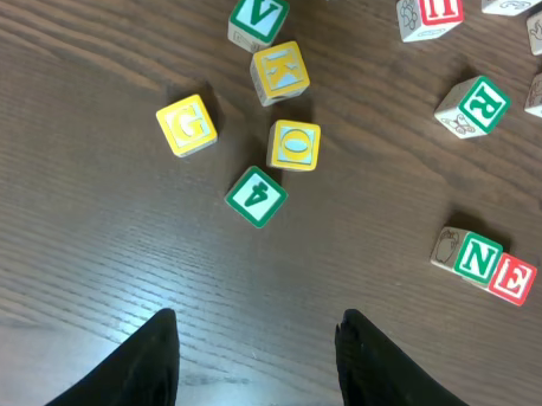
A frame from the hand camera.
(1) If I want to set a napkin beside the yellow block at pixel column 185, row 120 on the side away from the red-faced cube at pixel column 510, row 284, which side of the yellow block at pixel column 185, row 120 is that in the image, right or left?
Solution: left
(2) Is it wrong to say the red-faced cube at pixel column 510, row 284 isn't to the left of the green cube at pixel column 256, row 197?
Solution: no
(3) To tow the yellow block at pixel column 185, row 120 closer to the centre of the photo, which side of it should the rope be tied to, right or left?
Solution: right
